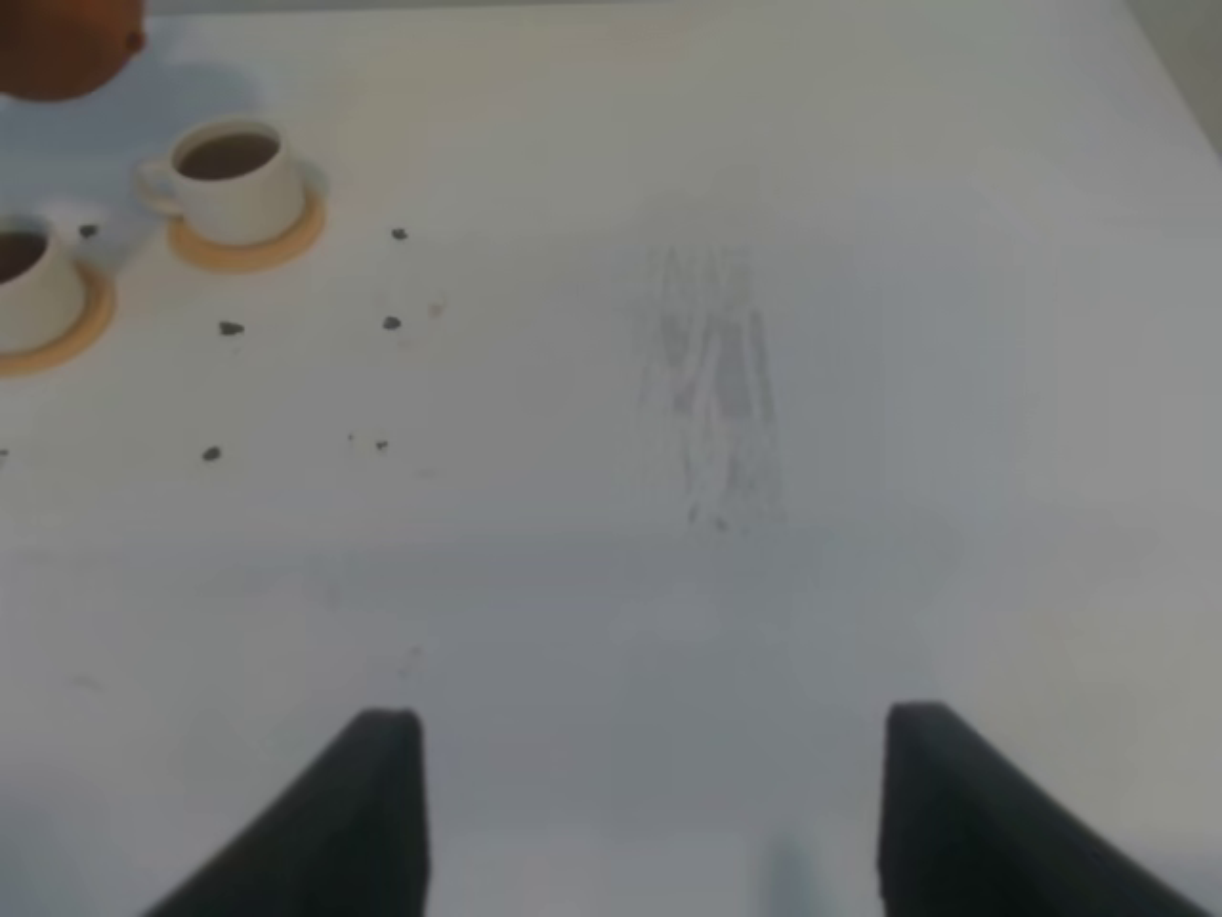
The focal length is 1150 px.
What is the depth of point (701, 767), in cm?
37.8
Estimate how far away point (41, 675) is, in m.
0.41
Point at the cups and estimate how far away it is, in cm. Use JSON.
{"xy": [230, 172], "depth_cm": 54.3}
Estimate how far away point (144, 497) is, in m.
0.46
